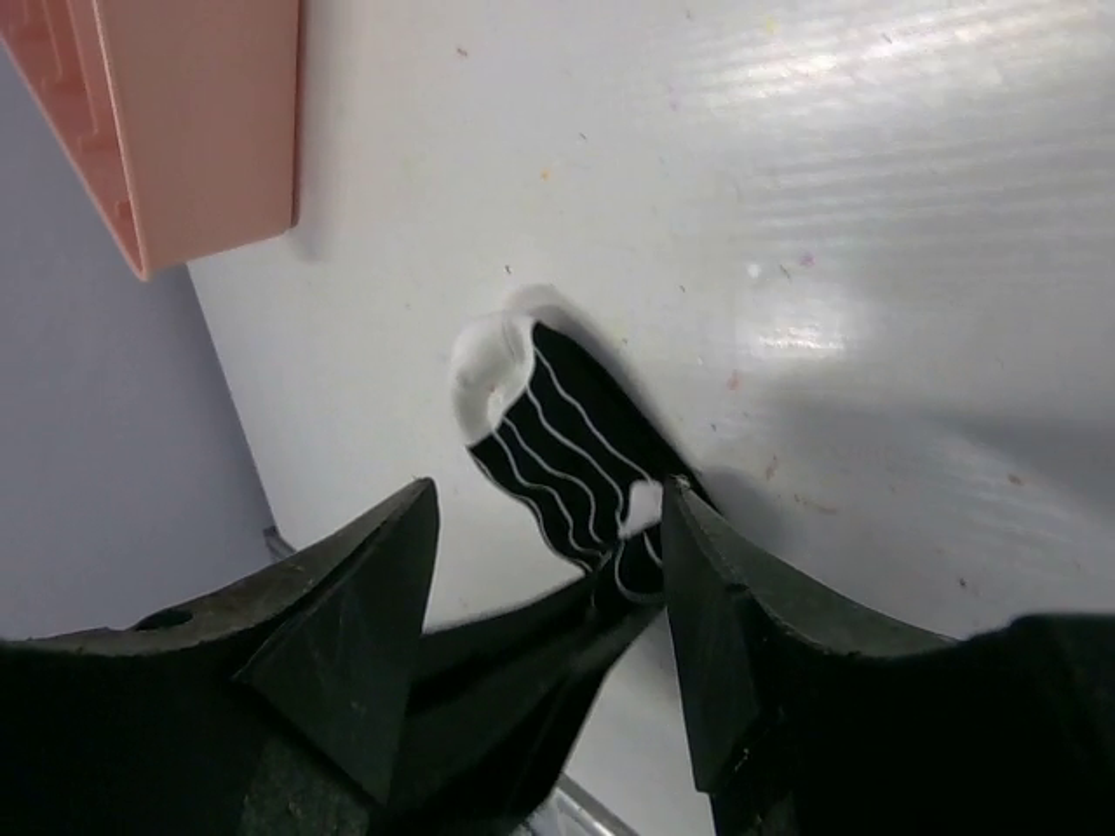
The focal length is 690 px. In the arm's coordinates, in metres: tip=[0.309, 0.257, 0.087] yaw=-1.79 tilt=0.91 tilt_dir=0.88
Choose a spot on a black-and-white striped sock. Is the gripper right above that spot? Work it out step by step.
Black-and-white striped sock: at (554, 434)
Where the gripper would land: (757, 395)
Offset right in the picture ≈ -0.070 m
Offset up in the picture ≈ -0.038 m
Picture right, in the arm's axes = (cos(yaw), sin(yaw)) = (cos(-1.79), sin(-1.79)) = (-0.217, -0.976)
Picture up, in the arm's axes = (-sin(yaw), cos(yaw)) = (0.976, -0.217)
Move = offset right × picture right + offset up × picture up = -0.070 × (-0.217, -0.976) + (-0.038) × (0.976, -0.217) = (-0.022, 0.077) m
Goal = tip + move = (0.309, 0.257) + (-0.022, 0.077) = (0.287, 0.334) m
Distance to move = √((-0.022)² + 0.077²) = 0.080 m
Lined up (within 0.02 m)? 0.080 ≥ 0.02, so no
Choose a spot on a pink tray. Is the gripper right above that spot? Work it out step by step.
Pink tray: at (168, 96)
Where the gripper would land: (757, 395)
Offset right in the picture ≈ -0.253 m
Offset up in the picture ≈ 0.068 m
Picture right, in the arm's axes = (cos(yaw), sin(yaw)) = (cos(-1.79), sin(-1.79)) = (-0.217, -0.976)
Picture up, in the arm's axes = (-sin(yaw), cos(yaw)) = (0.976, -0.217)
Move = offset right × picture right + offset up × picture up = -0.253 × (-0.217, -0.976) + 0.068 × (0.976, -0.217) = (0.121, 0.232) m
Goal = tip + move = (0.309, 0.257) + (0.121, 0.232) = (0.430, 0.489) m
Distance to move = √(0.121² + 0.232²) = 0.262 m
Lined up (within 0.02 m)? 0.262 ≥ 0.02, so no
